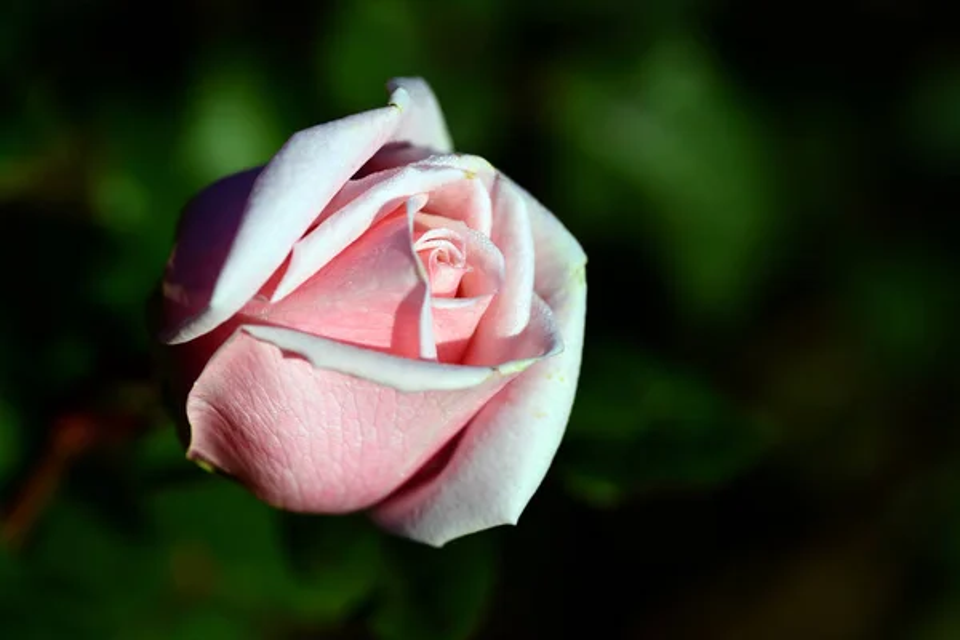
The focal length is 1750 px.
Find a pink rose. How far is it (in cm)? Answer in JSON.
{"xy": [376, 325], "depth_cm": 23.3}
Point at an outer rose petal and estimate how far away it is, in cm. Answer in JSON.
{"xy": [332, 416], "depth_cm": 23.8}
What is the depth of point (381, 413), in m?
0.237
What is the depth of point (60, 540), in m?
0.323
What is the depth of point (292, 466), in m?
0.246
